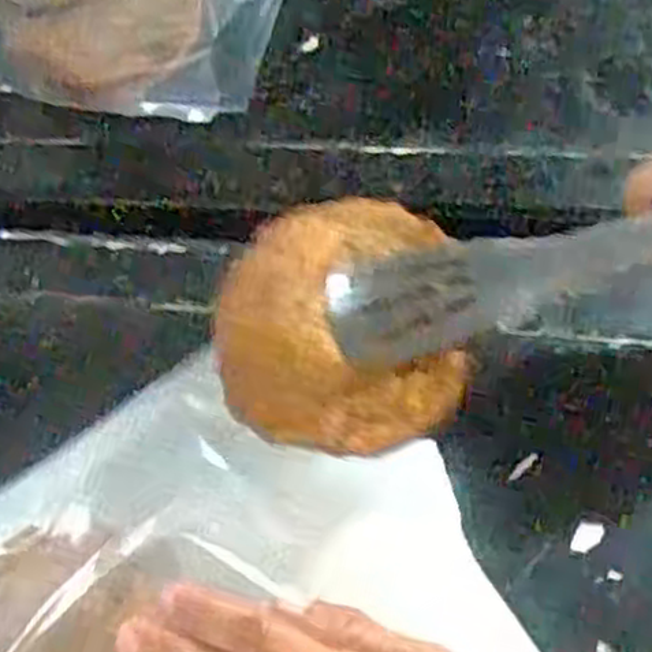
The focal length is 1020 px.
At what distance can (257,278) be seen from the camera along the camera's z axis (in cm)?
38.4

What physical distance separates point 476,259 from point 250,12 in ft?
0.812

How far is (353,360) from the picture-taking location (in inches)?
14.27

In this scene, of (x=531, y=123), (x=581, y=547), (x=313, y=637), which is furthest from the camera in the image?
(x=531, y=123)

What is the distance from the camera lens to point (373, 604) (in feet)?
1.363

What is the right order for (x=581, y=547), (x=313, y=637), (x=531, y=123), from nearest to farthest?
(x=313, y=637) < (x=581, y=547) < (x=531, y=123)

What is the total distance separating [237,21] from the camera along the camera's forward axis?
53.7 centimetres

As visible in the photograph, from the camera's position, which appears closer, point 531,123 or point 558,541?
point 558,541

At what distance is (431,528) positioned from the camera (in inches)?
16.73

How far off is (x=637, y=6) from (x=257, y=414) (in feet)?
1.111

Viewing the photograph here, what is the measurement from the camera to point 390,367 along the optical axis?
35.9 centimetres

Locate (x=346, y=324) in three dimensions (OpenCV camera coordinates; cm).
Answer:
(0.7, 0.0, 36.6)

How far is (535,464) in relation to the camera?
0.435 meters

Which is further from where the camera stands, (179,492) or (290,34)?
(290,34)

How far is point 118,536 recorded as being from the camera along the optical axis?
1.375ft

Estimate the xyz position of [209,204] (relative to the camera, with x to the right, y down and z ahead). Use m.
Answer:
(-0.061, -0.063, 0.535)

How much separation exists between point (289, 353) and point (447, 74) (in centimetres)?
23.8

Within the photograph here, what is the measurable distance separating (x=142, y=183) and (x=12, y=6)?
122 mm

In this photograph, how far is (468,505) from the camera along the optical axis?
42.6cm

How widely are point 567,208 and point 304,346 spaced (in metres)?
0.204

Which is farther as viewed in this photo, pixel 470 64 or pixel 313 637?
pixel 470 64

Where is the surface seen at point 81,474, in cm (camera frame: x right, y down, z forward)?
(-10.4, 6.3, 43.5)

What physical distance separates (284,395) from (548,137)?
234 millimetres
